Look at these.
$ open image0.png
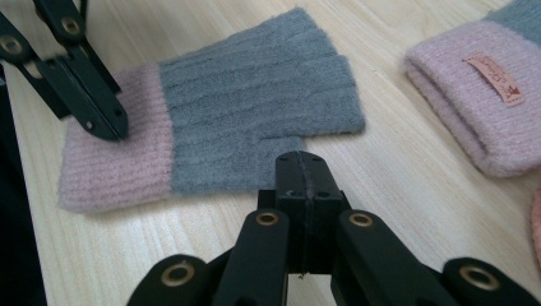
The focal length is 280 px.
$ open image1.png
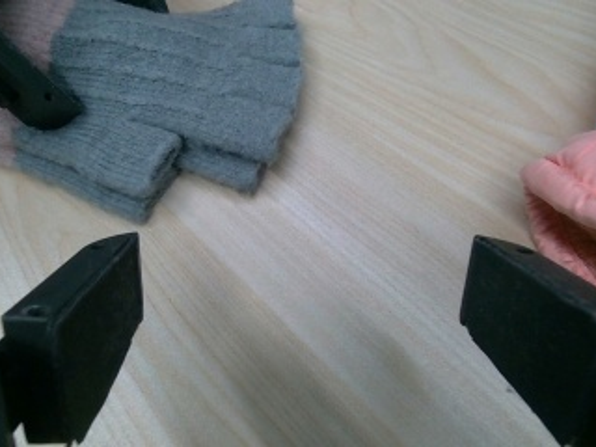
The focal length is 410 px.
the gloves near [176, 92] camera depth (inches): 6.5
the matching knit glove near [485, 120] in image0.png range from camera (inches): 4.8
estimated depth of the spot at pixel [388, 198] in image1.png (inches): 6.1
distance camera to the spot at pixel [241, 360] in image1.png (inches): 5.0
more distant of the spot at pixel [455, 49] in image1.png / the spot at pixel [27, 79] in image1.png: spot at pixel [455, 49] in image1.png
